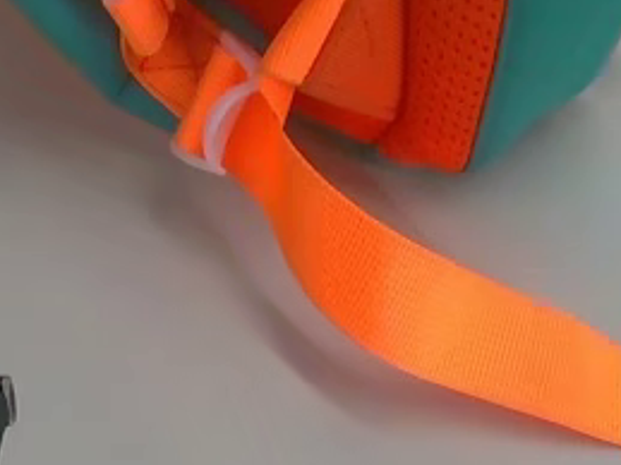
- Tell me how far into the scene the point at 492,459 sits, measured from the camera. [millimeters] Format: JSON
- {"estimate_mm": 195}
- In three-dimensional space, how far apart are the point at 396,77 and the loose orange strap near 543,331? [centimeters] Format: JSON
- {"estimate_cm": 6.2}
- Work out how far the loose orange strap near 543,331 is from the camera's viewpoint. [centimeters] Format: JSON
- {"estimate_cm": 19.4}
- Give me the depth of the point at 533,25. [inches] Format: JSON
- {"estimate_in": 7.6}
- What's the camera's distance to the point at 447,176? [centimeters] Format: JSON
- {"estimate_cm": 23.6}
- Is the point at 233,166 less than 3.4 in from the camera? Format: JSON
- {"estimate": false}
